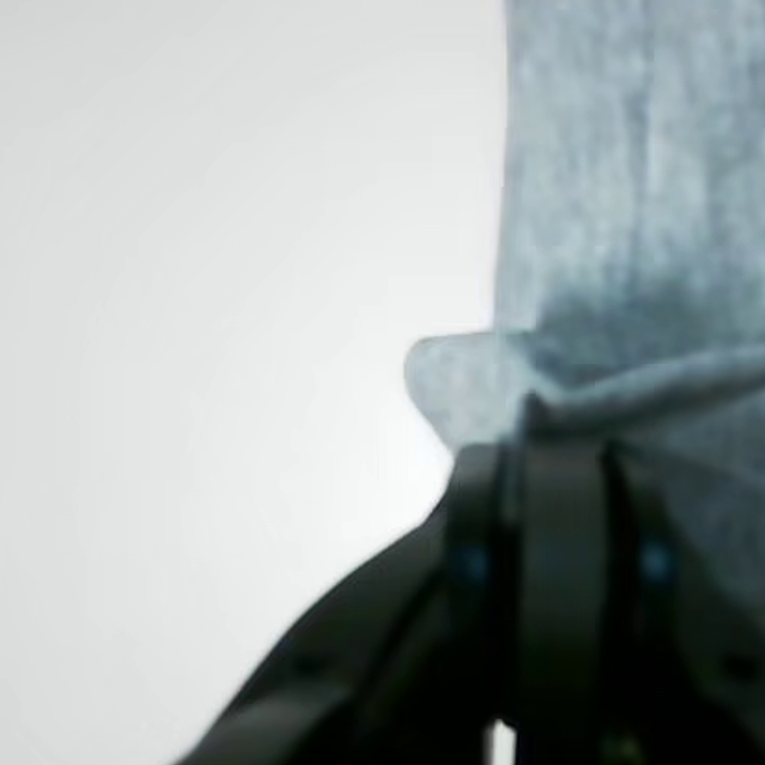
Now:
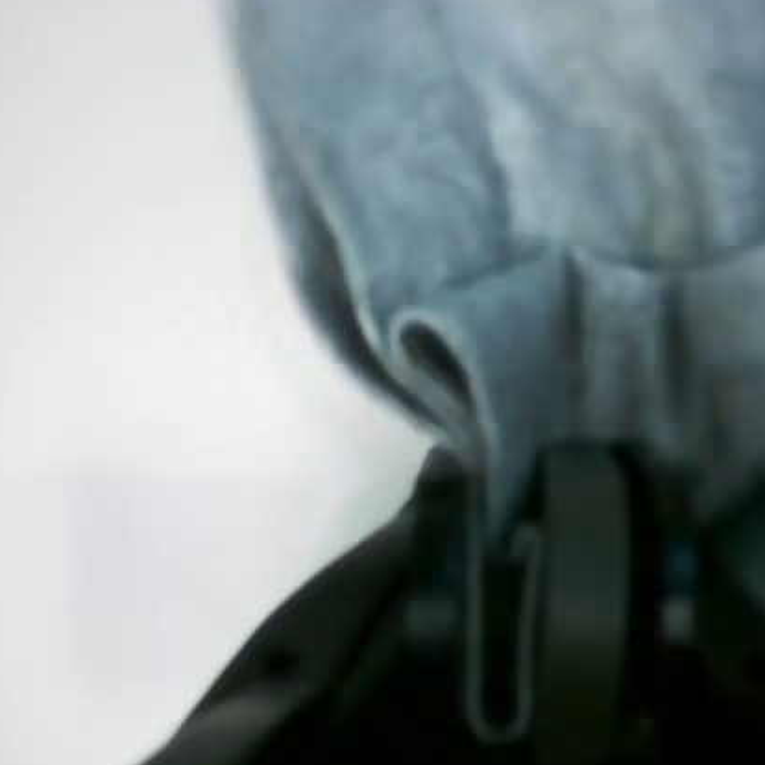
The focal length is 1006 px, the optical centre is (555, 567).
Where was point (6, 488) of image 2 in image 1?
[204, 258]
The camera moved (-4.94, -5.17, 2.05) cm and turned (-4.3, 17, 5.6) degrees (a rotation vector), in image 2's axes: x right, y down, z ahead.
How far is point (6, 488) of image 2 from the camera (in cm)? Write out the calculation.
Match in image 1: (204, 258)
Lens distortion: small
Without the rotation = (204, 258) rotated by (4.3, -17, -5.6) degrees = (-241, 169)
Disparity in y = 169 - 488 = -319 px
Pixels from centre = 169 - 567 = -398 px
Depth = (focal length * move down - pixels from centre * move ahead) / disparity = (1006 * (-5.17) - (-398) * 2.05) / (-319) = (-5201.02 - (-815.9)) / (-319) = -4385.12 / (-319) = 13.7 cm
